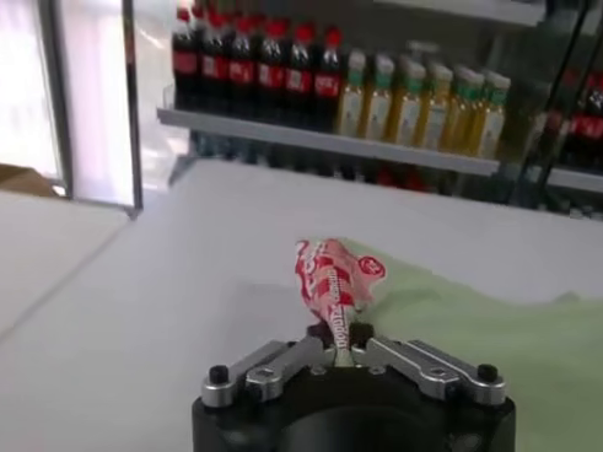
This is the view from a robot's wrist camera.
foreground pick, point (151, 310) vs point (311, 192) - Point (151, 310).
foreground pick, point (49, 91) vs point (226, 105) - Point (226, 105).
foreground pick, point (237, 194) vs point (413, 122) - Point (237, 194).
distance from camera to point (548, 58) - 35.3 inches.
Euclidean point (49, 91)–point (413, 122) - 59.6 inches.
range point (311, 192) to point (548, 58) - 29.6 inches.
